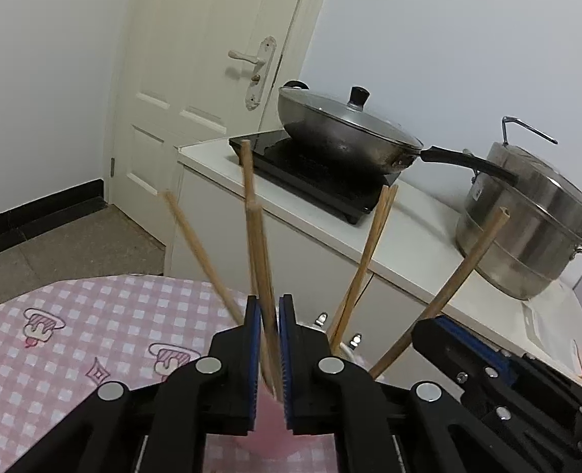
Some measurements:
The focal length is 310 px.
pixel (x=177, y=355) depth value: 29.0 cm
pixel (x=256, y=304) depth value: 11.4 cm
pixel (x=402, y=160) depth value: 53.1 cm
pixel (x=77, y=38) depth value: 94.0 cm
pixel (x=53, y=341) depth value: 23.9 cm
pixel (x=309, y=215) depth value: 48.6 cm
